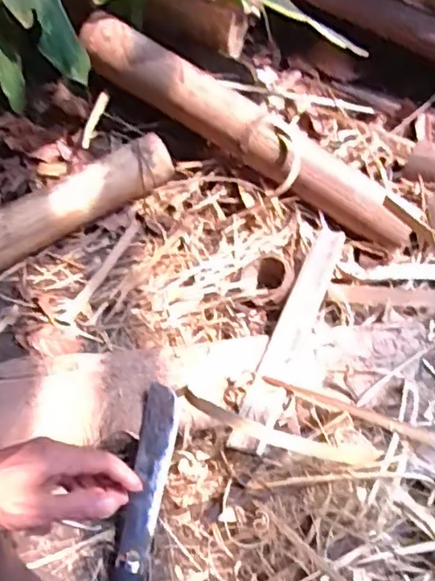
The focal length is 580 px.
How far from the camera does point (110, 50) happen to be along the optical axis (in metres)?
0.964

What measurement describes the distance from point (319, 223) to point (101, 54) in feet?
1.396

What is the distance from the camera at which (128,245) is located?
0.918 metres

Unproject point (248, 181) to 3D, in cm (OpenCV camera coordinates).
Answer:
(4.8, -15.9, 92.0)

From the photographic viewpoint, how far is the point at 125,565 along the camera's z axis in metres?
0.595

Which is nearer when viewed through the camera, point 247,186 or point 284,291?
point 284,291

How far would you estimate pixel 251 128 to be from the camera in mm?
857

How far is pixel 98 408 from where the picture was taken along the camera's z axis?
699 millimetres

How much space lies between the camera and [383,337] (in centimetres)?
72.1

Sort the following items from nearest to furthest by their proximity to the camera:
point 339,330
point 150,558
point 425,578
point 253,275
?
point 425,578 < point 150,558 < point 339,330 < point 253,275

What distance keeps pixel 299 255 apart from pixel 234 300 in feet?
0.483

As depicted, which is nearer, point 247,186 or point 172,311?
point 172,311

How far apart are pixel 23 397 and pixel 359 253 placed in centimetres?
50.0

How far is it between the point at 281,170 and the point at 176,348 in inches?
12.30

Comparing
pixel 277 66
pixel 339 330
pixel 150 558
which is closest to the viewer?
pixel 150 558

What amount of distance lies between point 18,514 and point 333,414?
0.383m

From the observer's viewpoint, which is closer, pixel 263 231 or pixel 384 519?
pixel 384 519

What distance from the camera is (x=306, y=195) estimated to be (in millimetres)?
861

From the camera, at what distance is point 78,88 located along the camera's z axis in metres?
1.043

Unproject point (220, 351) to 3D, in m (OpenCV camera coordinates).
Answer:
(0.004, 0.079, 0.733)

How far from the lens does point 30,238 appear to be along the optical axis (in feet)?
2.893

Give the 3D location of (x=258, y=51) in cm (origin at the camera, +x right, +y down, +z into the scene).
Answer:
(7.7, -41.9, 113.5)

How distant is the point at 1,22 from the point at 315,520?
0.842 meters
